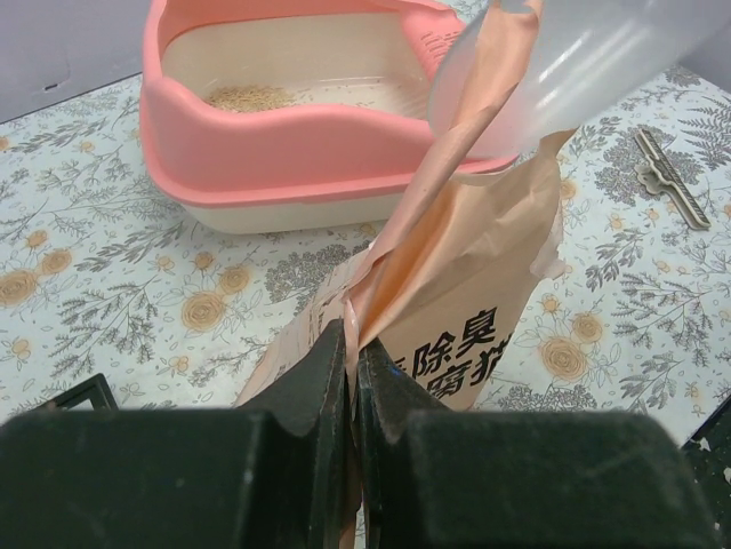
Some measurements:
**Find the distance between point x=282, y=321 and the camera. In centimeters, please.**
I'd say 40.6 cm.

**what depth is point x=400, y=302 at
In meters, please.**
0.124 m or so.

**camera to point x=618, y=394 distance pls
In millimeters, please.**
The camera is 380 mm from point x=618, y=394.

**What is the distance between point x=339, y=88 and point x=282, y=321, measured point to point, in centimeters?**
approx 33.1 cm

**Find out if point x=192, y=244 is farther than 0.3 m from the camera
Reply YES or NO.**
YES

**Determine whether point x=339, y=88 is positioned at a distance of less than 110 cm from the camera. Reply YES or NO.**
YES

